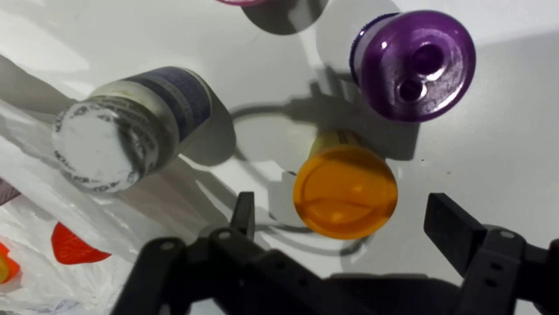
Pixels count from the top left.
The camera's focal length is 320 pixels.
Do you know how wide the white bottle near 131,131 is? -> ~44 mm
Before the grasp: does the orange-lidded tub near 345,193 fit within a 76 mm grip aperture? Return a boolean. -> true
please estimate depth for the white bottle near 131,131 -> ~126 mm
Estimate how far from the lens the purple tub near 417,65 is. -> ~130 mm
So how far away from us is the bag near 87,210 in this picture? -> ~167 mm
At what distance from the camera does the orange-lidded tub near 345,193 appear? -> ~162 mm
